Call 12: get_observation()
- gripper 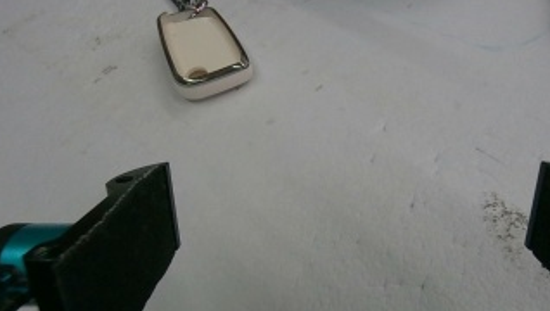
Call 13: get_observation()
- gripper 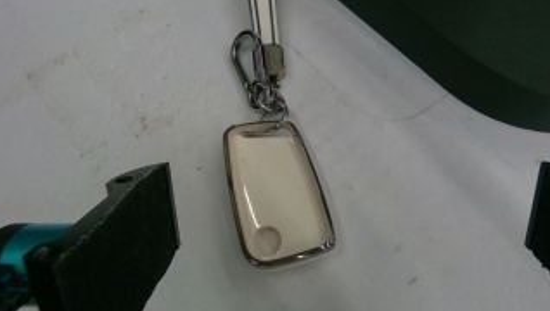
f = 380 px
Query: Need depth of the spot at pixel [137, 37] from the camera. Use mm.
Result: 219
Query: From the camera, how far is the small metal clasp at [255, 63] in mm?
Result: 201
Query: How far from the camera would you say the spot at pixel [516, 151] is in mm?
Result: 177
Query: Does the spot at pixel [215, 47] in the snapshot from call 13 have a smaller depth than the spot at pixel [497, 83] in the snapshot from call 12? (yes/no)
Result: No
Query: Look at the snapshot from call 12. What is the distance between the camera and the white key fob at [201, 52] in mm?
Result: 216
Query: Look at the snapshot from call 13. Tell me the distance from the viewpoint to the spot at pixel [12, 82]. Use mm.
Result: 216
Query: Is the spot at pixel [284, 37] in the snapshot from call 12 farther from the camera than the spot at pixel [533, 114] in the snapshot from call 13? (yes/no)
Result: Yes
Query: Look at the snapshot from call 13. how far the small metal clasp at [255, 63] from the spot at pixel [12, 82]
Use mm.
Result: 131
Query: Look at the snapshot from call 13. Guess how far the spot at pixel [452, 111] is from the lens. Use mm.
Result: 189
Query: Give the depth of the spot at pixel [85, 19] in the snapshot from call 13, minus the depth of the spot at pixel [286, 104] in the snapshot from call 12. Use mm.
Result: 33
